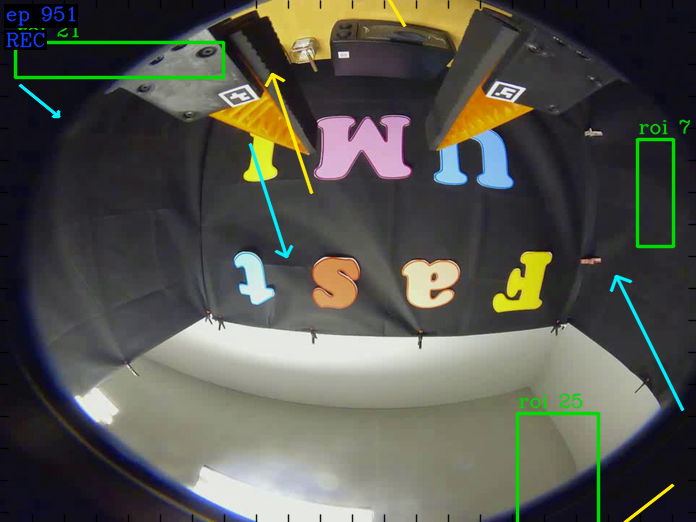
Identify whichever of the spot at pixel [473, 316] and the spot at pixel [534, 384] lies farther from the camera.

the spot at pixel [534, 384]

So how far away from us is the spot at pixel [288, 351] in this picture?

4.8ft

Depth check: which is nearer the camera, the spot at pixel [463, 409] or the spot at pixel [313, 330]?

the spot at pixel [313, 330]

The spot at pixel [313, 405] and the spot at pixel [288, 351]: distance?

2.6ft

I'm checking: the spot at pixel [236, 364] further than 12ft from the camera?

no

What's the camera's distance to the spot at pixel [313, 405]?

5.5ft

